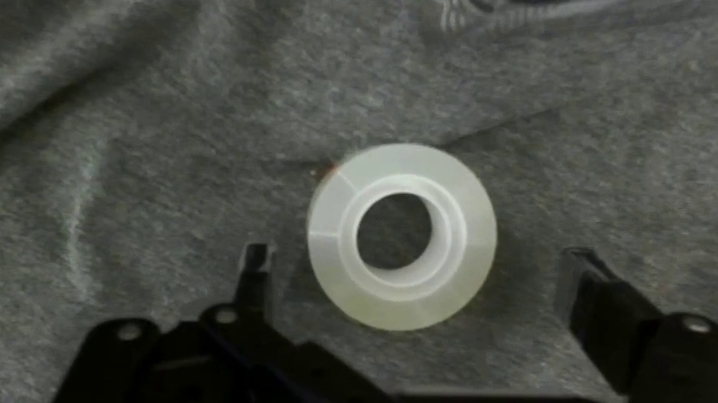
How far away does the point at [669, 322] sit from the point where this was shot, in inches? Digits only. 4.9
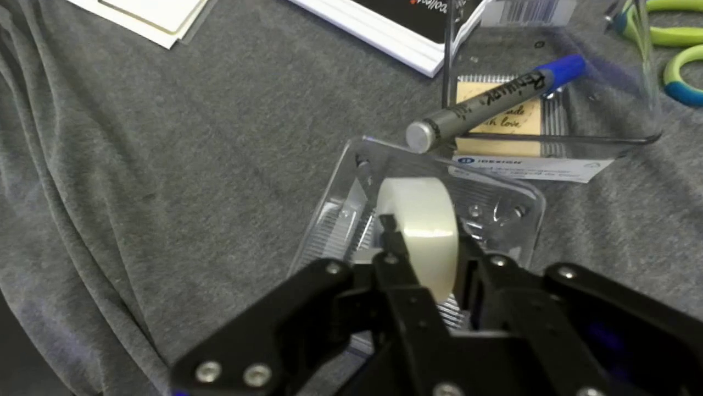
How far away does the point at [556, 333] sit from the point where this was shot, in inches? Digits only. 3.5
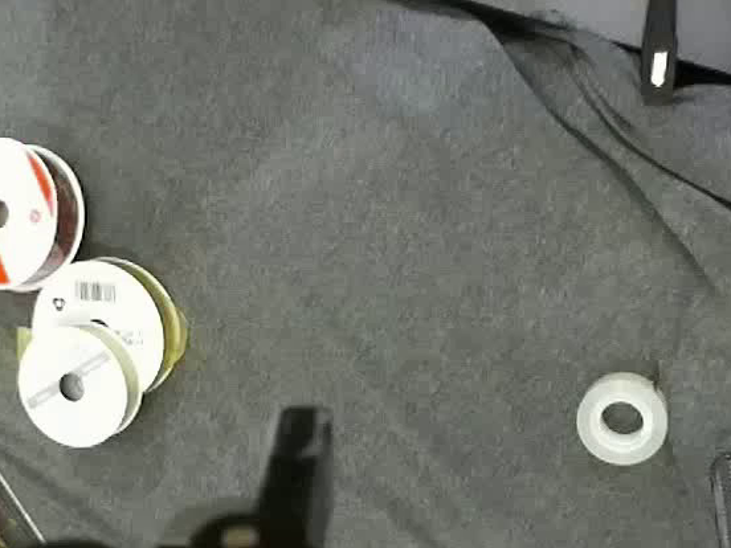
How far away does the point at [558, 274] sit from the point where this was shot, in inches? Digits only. 23.4
